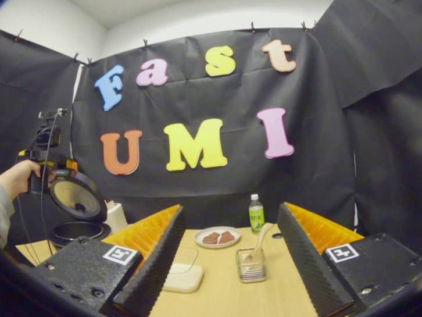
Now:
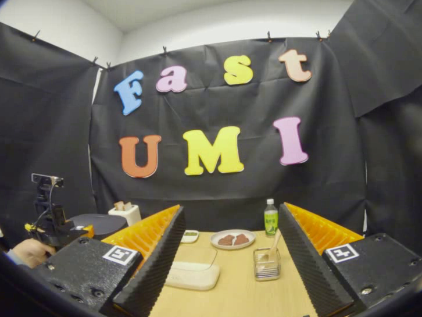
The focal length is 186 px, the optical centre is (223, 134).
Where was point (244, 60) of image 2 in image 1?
[226, 51]
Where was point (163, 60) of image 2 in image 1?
[143, 53]
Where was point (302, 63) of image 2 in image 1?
[287, 53]
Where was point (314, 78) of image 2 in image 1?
[299, 68]
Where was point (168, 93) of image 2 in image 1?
[148, 87]
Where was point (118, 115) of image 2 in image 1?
[99, 111]
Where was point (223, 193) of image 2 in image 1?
[206, 189]
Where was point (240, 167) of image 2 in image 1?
[224, 161]
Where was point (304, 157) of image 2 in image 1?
[290, 149]
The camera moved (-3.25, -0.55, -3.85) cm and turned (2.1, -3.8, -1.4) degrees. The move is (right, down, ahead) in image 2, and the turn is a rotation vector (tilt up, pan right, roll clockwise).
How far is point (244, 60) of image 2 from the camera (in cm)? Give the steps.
In image 1: (226, 51)
Lens distortion: too large to triangulate
Depth ~ 112.2 cm
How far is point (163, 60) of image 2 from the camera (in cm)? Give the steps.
In image 1: (143, 53)
Lens distortion: too large to triangulate
Depth ~ 121.4 cm
